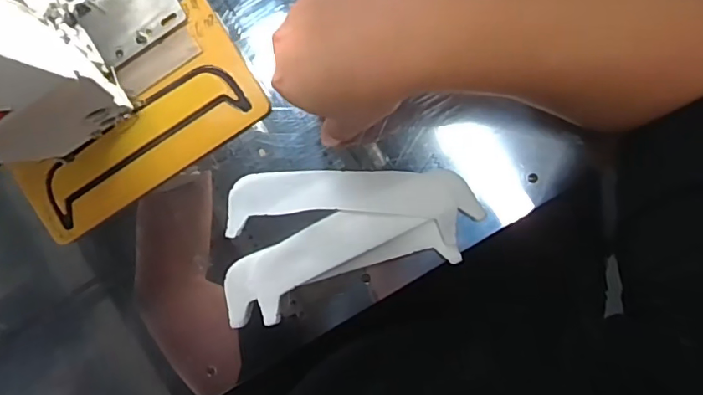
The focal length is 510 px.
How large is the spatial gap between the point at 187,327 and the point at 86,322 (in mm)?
149

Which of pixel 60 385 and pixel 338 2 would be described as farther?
pixel 60 385

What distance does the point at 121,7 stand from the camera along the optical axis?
419 mm

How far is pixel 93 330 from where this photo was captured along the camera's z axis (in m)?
0.46

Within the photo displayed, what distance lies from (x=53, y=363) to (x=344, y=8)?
1.338ft

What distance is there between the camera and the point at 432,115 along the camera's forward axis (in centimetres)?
40.9

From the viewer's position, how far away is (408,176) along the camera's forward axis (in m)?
0.40

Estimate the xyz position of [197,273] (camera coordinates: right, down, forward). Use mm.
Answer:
(-185, 91, 612)

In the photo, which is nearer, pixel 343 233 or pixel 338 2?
pixel 338 2

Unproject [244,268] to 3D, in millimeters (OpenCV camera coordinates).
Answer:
(-90, 59, 426)

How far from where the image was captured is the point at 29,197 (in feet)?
1.45

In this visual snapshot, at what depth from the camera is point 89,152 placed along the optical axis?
43.7 cm

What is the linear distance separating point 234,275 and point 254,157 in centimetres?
10.2

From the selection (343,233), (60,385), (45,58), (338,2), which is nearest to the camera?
(45,58)

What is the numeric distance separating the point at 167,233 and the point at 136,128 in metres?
0.22

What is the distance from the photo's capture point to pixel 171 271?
610 mm

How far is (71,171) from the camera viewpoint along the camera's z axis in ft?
1.44

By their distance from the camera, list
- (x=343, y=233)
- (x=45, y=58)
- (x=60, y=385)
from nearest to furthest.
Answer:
(x=45, y=58)
(x=343, y=233)
(x=60, y=385)

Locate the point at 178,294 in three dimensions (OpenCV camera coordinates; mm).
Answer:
(-206, 116, 603)

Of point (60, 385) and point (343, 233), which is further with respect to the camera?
point (60, 385)

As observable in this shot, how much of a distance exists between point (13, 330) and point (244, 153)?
26.9cm

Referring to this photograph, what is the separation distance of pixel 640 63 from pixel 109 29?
391 millimetres

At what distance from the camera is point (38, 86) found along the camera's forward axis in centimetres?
24.1
